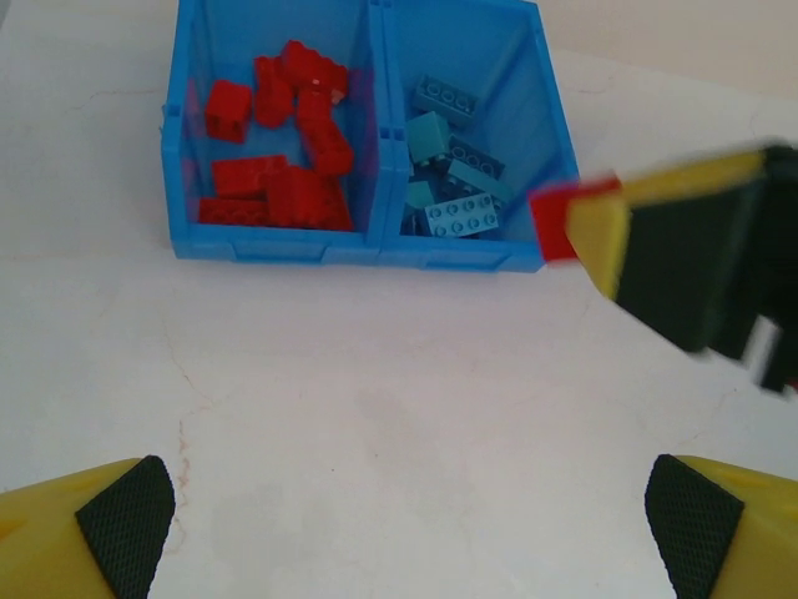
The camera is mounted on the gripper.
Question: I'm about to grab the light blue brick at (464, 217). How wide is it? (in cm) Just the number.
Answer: 3.1

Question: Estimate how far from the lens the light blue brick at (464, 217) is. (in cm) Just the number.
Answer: 41.8

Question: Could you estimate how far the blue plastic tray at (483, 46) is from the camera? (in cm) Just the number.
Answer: 47.2

